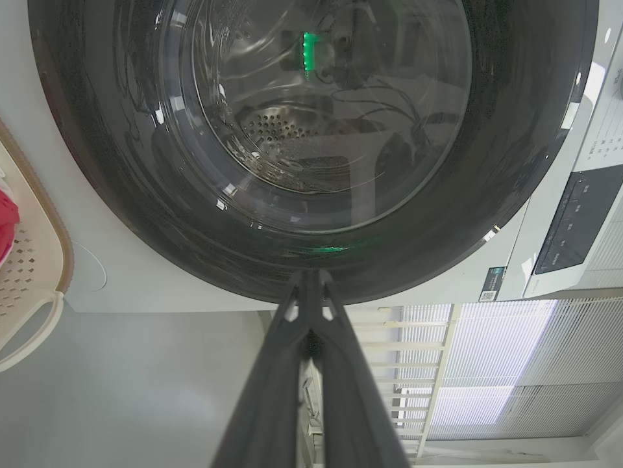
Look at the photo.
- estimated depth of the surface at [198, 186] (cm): 36.7
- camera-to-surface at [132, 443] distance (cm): 67.3
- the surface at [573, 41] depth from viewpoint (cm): 24.4
